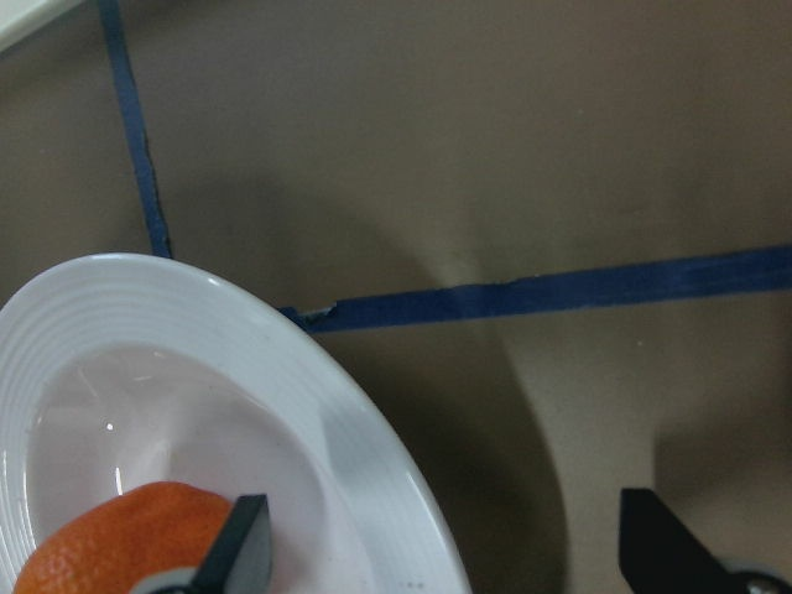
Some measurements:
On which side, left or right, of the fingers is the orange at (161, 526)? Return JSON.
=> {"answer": "left"}
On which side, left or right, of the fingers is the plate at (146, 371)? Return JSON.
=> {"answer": "left"}
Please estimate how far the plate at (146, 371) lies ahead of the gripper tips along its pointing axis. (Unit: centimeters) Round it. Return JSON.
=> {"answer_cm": 4}
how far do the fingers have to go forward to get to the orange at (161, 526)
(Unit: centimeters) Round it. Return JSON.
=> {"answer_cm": 2}
